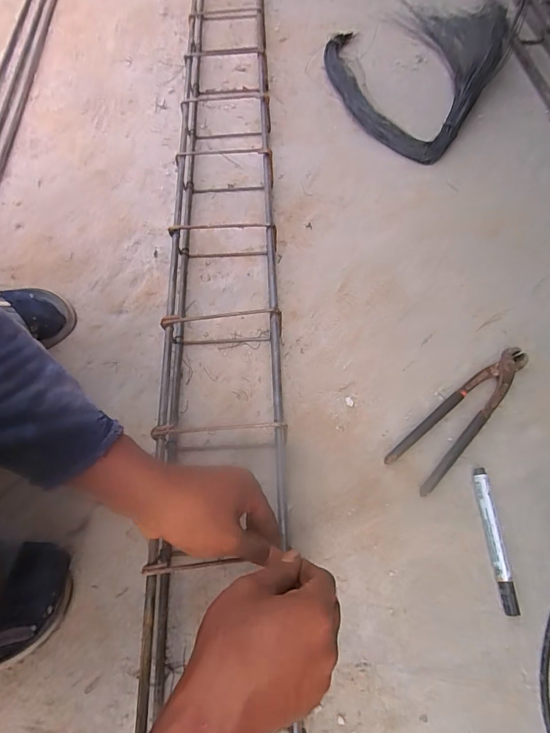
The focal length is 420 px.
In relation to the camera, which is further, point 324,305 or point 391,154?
point 391,154

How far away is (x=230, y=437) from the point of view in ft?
1.681

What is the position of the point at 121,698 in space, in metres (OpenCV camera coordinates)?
(-0.150, 0.324, 0.406)

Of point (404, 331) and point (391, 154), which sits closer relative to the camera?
point (404, 331)

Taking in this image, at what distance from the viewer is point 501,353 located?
53.8 cm

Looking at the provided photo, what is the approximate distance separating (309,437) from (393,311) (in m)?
0.218

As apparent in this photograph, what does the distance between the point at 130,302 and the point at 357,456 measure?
0.385m

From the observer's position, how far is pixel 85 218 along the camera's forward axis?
2.220 feet

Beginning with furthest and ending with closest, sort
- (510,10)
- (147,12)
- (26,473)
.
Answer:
(147,12)
(510,10)
(26,473)

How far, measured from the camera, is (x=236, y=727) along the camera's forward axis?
0.803 feet

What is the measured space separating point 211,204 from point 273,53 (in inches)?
16.77

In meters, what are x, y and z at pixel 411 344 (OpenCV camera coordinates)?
(0.182, -0.029, 0.555)

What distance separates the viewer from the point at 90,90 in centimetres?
84.2

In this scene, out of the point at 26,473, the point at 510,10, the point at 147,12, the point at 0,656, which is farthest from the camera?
the point at 147,12

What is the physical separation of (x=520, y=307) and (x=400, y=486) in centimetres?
30.5

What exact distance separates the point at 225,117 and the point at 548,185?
575 mm

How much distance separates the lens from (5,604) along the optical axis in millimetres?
415

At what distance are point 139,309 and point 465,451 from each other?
1.543ft

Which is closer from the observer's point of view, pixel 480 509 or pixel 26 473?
pixel 26 473

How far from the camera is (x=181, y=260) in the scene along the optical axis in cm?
61.6

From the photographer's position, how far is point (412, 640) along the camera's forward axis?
41.2 cm

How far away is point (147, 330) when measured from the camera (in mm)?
579

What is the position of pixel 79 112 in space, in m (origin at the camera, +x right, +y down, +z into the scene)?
(-0.383, -0.498, 0.815)
